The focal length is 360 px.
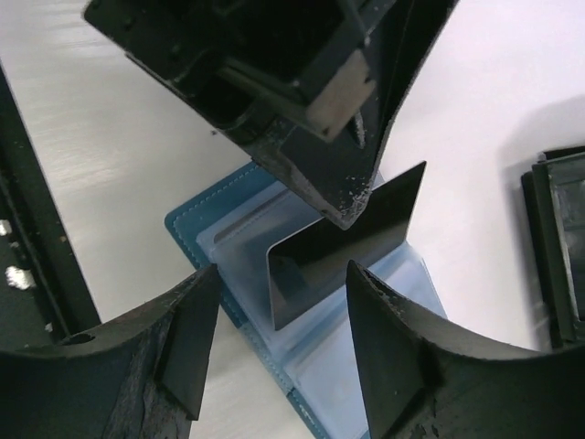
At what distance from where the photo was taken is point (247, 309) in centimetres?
15.8

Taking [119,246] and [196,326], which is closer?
[196,326]

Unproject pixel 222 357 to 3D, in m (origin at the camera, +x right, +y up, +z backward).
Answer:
(-0.031, -0.059, -0.157)

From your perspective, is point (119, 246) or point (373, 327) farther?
point (119, 246)

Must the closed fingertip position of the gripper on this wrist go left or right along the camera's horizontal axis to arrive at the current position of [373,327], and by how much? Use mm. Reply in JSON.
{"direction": "right", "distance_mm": 28}

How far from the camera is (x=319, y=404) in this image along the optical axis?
0.17 m

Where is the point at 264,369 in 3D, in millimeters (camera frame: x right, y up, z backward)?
(-13, -68, -166)

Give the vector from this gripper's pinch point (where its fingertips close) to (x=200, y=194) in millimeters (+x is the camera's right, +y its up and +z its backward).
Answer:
(-35, 32, -2)

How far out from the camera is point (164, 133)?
0.15m

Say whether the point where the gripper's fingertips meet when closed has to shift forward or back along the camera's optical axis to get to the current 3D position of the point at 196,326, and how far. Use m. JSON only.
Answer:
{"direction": "back", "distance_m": 0.040}

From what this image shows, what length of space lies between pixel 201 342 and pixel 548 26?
32.9 cm

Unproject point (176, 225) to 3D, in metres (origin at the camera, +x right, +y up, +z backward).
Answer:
(-0.048, -0.001, -0.148)

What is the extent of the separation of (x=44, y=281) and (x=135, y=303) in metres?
0.03

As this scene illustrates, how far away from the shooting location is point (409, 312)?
94 millimetres

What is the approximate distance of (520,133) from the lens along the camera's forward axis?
25.3cm

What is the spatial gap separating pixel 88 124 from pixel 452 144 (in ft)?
0.65

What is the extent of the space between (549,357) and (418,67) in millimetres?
77

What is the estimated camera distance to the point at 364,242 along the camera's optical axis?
16.5 cm

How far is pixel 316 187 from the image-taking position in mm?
101

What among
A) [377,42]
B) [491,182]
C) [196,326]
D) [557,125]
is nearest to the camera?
[377,42]

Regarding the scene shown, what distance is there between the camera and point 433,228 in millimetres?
214

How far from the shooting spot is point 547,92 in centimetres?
26.8

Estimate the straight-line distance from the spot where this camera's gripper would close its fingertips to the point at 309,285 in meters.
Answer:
0.01

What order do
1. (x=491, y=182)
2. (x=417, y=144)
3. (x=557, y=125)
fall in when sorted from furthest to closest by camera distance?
(x=557, y=125)
(x=491, y=182)
(x=417, y=144)

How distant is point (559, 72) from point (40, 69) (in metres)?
0.34

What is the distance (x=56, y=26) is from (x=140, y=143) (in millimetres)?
49

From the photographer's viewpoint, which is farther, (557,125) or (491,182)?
(557,125)
